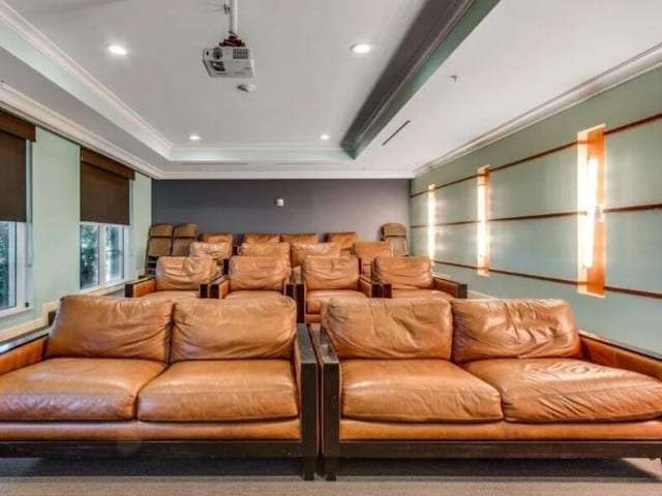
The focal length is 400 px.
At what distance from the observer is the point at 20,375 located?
1929 millimetres

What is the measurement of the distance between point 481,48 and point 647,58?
1.29m

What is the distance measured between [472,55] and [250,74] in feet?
5.58

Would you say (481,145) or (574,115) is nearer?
(574,115)

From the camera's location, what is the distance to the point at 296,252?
19.0 feet

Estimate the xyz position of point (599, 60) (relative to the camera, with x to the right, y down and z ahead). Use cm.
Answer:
(215, -150, 318)

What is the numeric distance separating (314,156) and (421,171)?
2.35m

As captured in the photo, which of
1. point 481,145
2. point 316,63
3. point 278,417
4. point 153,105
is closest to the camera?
point 278,417

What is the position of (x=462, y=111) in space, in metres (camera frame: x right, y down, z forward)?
(1.48, -1.54, 4.46)

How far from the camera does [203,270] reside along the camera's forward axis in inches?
187

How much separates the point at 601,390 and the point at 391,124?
3795 mm

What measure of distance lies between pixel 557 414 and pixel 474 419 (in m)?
0.38

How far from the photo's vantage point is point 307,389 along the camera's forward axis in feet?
5.99

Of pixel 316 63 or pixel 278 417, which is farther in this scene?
pixel 316 63

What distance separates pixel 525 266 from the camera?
4.71 metres

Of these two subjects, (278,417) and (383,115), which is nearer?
(278,417)

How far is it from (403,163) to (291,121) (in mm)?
2956

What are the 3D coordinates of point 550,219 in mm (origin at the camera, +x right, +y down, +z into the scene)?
(2383, -308, 4301)

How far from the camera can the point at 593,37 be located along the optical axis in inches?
111

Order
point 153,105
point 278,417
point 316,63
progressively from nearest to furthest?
1. point 278,417
2. point 316,63
3. point 153,105

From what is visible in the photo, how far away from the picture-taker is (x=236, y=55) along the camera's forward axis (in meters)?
2.56

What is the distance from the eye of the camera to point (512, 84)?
12.1 ft

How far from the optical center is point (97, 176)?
5902 millimetres
